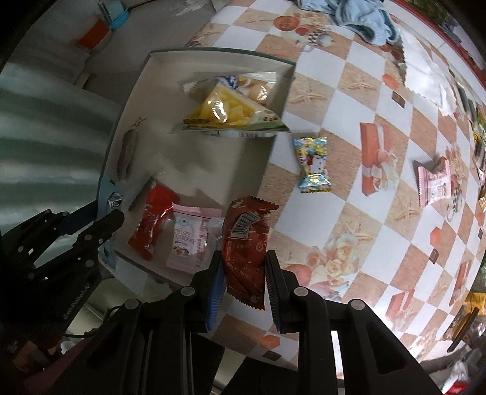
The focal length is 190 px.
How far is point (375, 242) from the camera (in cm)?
16.3
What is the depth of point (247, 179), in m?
0.200
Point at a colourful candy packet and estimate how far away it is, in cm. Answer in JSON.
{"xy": [311, 150], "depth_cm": 17.9}
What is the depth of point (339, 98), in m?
0.163
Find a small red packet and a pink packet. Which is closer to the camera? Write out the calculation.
Small red packet: at (247, 221), depth: about 10.5 cm
Pink packet: at (189, 255), depth: about 21.2 cm
Comparison: 10.5 < 21.2
Answer: small red packet
